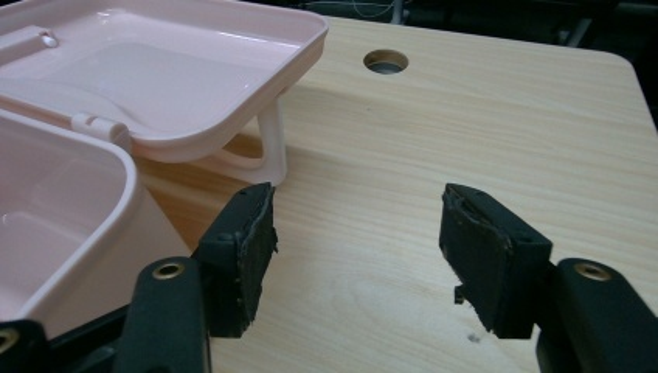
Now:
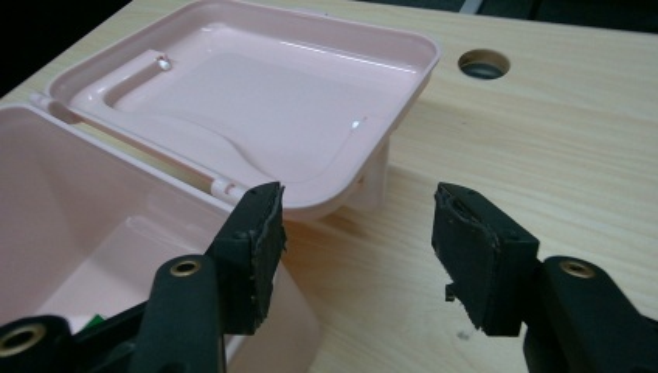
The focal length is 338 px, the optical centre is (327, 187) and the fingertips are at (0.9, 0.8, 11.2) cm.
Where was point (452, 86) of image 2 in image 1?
[358, 79]
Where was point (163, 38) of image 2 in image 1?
[51, 16]
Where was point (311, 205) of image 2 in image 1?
[175, 139]
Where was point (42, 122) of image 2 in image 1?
out of view
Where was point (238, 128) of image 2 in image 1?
[128, 98]
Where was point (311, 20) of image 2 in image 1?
[211, 4]
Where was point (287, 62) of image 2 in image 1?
[188, 43]
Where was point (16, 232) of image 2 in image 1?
out of view
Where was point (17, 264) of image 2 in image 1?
out of view
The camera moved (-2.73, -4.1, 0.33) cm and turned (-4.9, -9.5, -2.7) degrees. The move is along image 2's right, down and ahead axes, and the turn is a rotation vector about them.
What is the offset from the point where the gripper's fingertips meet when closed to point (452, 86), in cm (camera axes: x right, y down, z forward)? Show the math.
In image 1: (358, 79)
Lens distortion: small
Without the rotation = (358, 79) rotated by (4.9, 9.5, 2.7) degrees = (424, 45)
Parallax in y = 45 − 86 = -41 px
Pixels from centre = 45 − 187 = -142 px
Depth = (focal length × move down − pixels from centre × move ahead) ÷ parallax = (338 × (-4.1) − (-142) × 0.33) ÷ (-41) = (-1385.8 − (-46.86)) ÷ (-41) = -1338.94 ÷ (-41) = 32.7 cm
Right of the camera = (x − centre x) × depth ÷ focal length = (452 − 327) × 32.7 ÷ 338 = 12.1 cm
Down from the camera = (y − centre y) × depth ÷ focal length = (86 − 187) × 32.7 ÷ 338 = -9.8 cm
Offset = (right, down, depth) − fingertips = (12.1, -9.8, 32.7) − (0.9, 0.8, 11.2) = (11.2, -10.6, 21.5) cm
Between the fingers? no
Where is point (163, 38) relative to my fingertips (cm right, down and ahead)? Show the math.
In image 1: (51, 16)
Lens distortion: small
Without the rotation = (51, 16) rotated by (4.9, 9.5, 2.7) degrees = (132, -11)
Parallax in y = -11 − 38 = -49 px
Pixels from centre = -11 − 187 = -198 px
Depth = (focal length × move down − pixels from centre × move ahead) ÷ parallax = (338 × (-4.1) − (-198) × 0.33) ÷ (-49) = (-1385.8 − (-65.34)) ÷ (-49) = -1320.46 ÷ (-49) = 26.9 cm
Right of the camera ≈ -13.2 cm
Down from the camera ≈ -12.0 cm
Offset = (right, down, depth) − fingertips = (-13.2, -12.0, 26.9) − (0.9, 0.8, 11.2) = (-14.1, -12.8, 15.7) cm
Between the fingers? no
